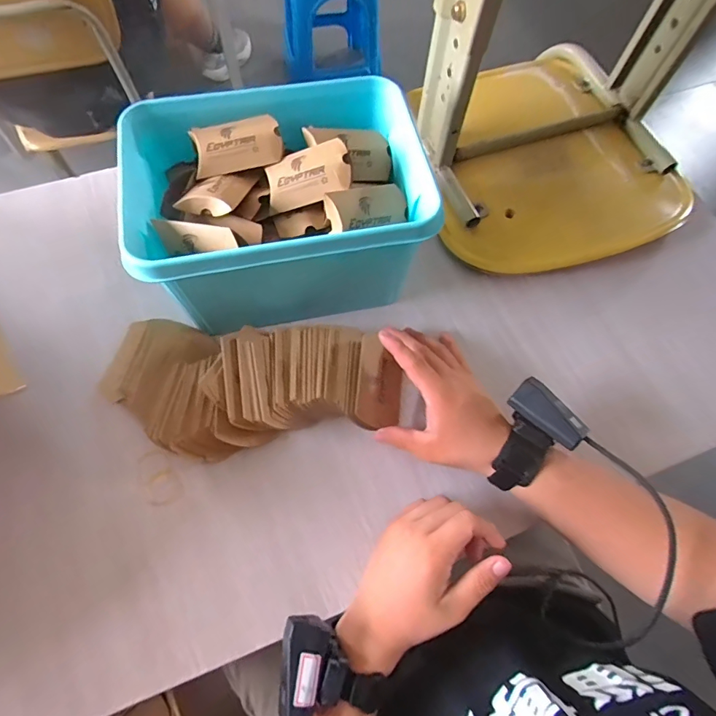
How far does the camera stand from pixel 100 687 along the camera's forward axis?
0.37 meters

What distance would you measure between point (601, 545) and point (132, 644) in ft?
1.38

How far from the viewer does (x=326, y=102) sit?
0.46m

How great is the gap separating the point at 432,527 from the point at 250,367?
0.22 m

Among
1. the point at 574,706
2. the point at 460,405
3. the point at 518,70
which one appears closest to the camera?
the point at 574,706

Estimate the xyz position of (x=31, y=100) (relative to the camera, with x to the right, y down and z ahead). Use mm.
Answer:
(-738, -583, 995)

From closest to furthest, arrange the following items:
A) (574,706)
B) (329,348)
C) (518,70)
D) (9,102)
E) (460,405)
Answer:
(574,706) → (460,405) → (329,348) → (518,70) → (9,102)

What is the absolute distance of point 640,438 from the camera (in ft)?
1.53

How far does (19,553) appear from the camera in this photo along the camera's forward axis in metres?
0.41

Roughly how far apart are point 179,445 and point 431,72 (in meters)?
0.49

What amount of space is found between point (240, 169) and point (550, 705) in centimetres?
48.9

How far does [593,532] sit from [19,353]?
599mm

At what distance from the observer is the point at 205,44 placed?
63.81 inches

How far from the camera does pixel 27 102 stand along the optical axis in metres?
1.00

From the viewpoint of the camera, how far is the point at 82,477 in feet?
1.44

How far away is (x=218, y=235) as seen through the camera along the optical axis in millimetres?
374

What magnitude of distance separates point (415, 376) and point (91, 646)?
0.38 m

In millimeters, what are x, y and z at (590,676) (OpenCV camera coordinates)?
(166, 228, 315)

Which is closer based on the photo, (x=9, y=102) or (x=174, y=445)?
(x=174, y=445)

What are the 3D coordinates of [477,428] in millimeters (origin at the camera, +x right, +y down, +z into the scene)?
(110, 65, 404)

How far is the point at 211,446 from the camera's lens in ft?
1.41

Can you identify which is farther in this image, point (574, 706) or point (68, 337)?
point (68, 337)

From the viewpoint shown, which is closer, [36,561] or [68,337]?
[36,561]
